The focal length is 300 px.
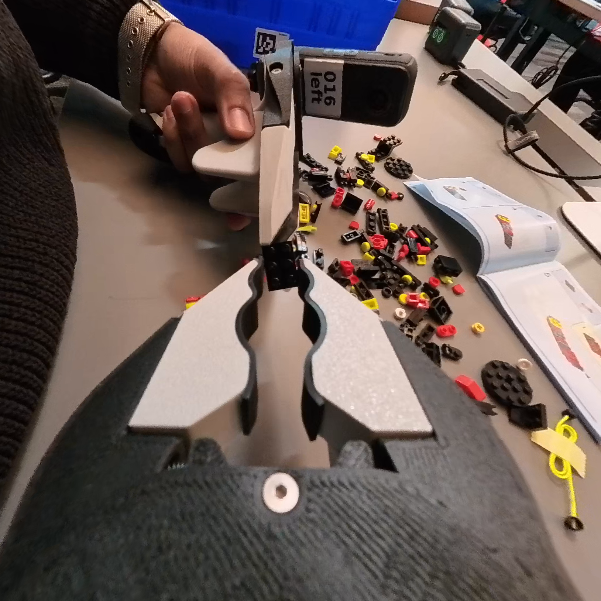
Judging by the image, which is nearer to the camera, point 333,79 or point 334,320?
point 334,320

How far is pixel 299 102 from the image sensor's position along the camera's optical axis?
7.51 inches

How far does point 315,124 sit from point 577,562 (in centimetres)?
39.7

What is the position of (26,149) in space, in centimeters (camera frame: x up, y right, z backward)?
(8.1, -14.7, -14.7)

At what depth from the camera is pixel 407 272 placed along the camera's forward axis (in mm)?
238

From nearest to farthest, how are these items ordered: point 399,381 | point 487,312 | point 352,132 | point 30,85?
point 399,381
point 30,85
point 487,312
point 352,132

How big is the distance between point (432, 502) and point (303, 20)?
0.444 metres

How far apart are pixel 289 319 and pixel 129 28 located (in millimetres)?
232

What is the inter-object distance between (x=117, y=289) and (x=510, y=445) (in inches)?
10.30

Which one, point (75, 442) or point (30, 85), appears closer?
point (75, 442)

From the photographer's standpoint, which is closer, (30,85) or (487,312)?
(30,85)

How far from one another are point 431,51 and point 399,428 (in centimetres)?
72.8

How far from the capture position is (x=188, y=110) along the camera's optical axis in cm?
18.0

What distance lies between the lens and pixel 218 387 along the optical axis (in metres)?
0.072

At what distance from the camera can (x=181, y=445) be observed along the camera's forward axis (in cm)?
6.2

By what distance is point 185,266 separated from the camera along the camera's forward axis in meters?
0.199

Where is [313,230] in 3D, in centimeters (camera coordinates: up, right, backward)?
(5.8, 1.0, -24.1)

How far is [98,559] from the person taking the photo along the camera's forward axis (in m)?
0.043

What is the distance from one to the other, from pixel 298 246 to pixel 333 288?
0.119 m

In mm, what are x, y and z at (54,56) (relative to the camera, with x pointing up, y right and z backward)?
(187, -188, -207)

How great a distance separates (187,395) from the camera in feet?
0.229

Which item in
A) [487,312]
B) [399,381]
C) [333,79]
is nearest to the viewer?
[399,381]

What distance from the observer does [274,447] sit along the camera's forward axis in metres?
0.160
